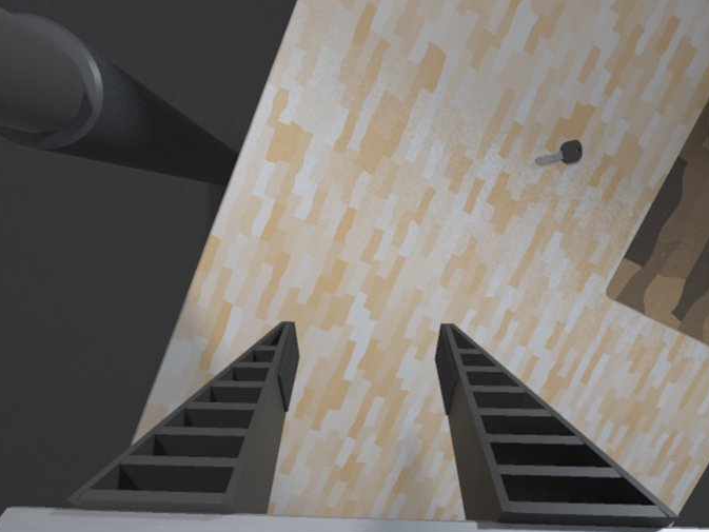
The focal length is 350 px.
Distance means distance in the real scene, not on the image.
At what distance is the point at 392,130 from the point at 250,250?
0.165m

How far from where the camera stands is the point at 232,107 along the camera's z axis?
2.799ft

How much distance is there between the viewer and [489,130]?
12.58 inches

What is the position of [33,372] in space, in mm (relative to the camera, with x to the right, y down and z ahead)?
(-824, 273, 899)

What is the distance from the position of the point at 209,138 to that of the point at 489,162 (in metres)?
0.435

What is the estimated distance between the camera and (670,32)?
0.327 meters

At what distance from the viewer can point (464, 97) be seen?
0.311 m

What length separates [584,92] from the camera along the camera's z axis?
32.6cm

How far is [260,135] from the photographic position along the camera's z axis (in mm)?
294

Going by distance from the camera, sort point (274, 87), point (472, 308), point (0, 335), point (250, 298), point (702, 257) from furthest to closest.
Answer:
point (0, 335) > point (702, 257) > point (472, 308) > point (250, 298) > point (274, 87)

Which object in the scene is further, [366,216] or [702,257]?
[702,257]

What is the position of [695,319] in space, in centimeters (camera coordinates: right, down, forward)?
(38.5, 6.1, 39.0)

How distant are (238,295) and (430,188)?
0.201m

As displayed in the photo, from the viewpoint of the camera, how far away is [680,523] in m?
1.323

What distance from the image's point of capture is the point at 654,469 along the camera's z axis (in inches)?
16.63

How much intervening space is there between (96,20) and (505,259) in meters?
1.007

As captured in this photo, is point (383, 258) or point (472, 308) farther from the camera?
point (472, 308)
